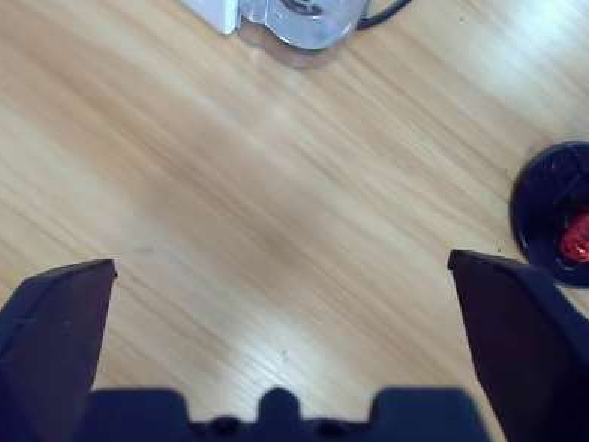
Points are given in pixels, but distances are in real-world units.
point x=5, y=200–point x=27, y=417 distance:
10.2 inches
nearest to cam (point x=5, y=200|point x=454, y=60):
Point x=5, y=200
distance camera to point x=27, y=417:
2.8 inches
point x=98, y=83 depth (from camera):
12.2 inches
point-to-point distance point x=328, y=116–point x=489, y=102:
4.9 inches
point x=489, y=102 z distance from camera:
14.0 inches
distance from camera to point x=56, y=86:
12.0 inches
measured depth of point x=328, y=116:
13.1 inches
